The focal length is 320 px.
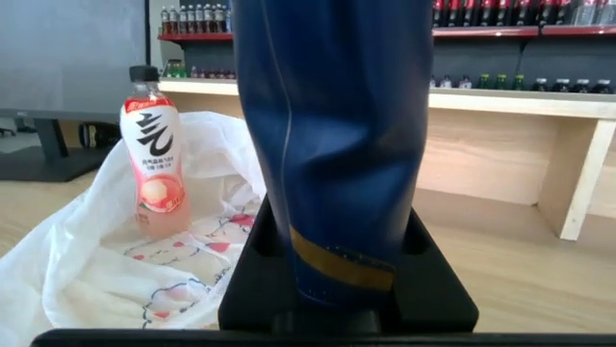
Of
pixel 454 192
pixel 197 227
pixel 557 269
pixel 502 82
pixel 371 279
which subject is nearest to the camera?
pixel 371 279

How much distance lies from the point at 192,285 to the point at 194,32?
1.832 metres

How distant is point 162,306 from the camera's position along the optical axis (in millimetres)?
297

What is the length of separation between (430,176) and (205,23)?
1680mm

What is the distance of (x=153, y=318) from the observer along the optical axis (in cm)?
28.3

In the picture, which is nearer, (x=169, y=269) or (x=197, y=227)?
(x=169, y=269)

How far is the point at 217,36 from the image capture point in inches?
69.32

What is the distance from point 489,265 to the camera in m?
0.372

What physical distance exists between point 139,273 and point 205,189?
0.187m

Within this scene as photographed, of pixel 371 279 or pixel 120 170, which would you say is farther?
pixel 120 170

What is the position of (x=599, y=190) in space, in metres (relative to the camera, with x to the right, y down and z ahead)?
(0.427, 0.020, 0.456)

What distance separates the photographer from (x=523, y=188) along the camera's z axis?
51.7 centimetres

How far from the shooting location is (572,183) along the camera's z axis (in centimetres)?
41.5

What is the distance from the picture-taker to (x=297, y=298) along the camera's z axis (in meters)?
0.070

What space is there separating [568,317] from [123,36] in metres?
0.812

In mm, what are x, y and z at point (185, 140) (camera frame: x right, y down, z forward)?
(-181, -53, 469)

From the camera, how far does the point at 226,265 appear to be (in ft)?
1.201

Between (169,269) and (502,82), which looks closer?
(169,269)

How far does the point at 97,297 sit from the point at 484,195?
0.570 meters

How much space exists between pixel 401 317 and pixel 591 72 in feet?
6.979

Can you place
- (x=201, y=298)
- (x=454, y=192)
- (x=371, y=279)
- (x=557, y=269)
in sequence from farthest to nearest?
(x=454, y=192) > (x=557, y=269) > (x=201, y=298) > (x=371, y=279)

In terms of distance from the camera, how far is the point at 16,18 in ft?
2.110

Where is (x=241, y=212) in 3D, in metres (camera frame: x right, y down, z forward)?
(-0.102, 0.057, 0.489)
